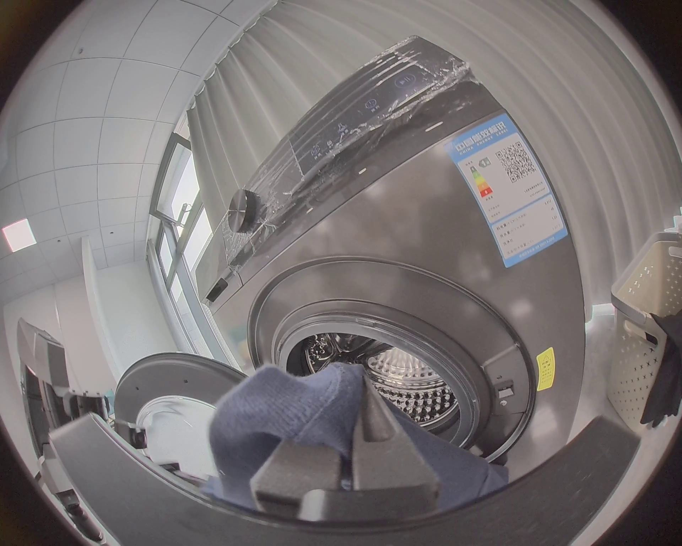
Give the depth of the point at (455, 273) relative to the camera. Maybe 13.9 centimeters.
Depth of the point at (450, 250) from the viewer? It's roughly 13.6 centimeters from the lens.
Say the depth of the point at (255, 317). Its depth is about 29.0 centimeters.
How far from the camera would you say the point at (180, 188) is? Approximately 177.4 centimeters.
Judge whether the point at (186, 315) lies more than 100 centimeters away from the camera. yes
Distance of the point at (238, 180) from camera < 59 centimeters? no
